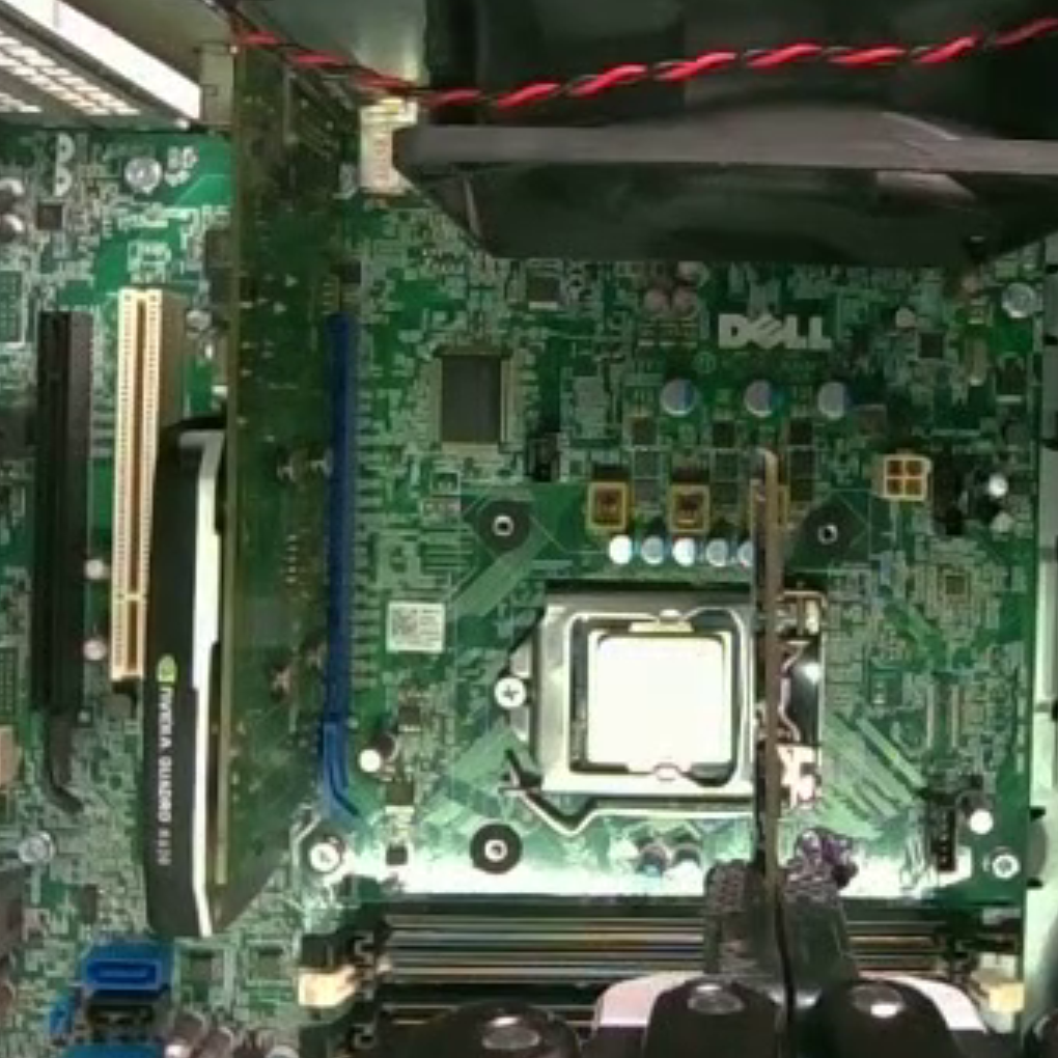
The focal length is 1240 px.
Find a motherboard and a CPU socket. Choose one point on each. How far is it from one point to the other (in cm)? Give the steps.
Motherboard: pixel (465, 692), depth ≈ 28.6 cm
CPU socket: pixel (639, 676), depth ≈ 28.1 cm
Gap in the image plane ≈ 4.1 cm
Depth gap = 28.6 - 28.1 = 0.5 cm
Total distance = sqrt(gap in the image plane^2 + depth gap^2) = sqrt(4.1^2 + 0.5^2) = 4.1 cm
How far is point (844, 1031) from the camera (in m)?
0.11
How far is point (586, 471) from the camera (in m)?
0.29
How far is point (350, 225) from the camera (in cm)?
28.4
